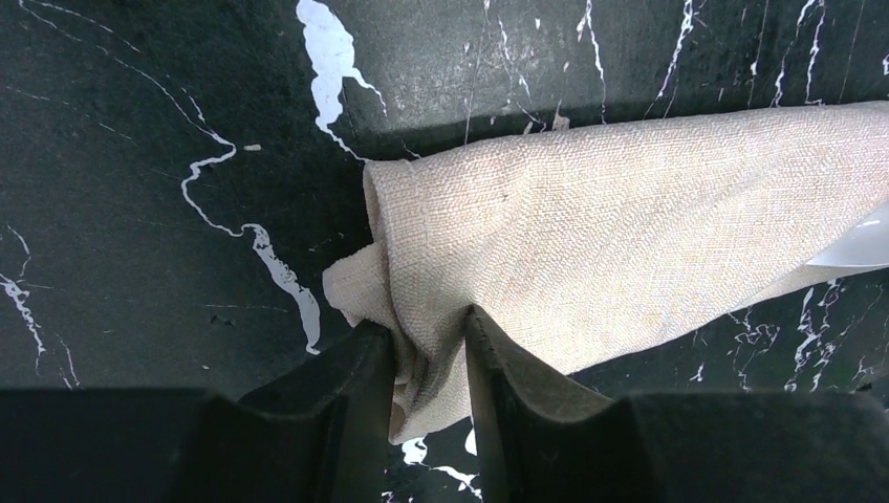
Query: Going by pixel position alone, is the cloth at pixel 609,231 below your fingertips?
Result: No.
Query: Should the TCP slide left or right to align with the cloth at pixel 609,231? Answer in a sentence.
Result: With respect to the fingers, the cloth at pixel 609,231 is located on the right.
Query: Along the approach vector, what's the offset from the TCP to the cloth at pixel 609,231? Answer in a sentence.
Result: The remaining forward travel before the fingers are even with the cloth at pixel 609,231 is 0.9 cm.
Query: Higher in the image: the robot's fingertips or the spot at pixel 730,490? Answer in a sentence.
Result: In the image, the robot's fingertips appear higher than the spot at pixel 730,490.
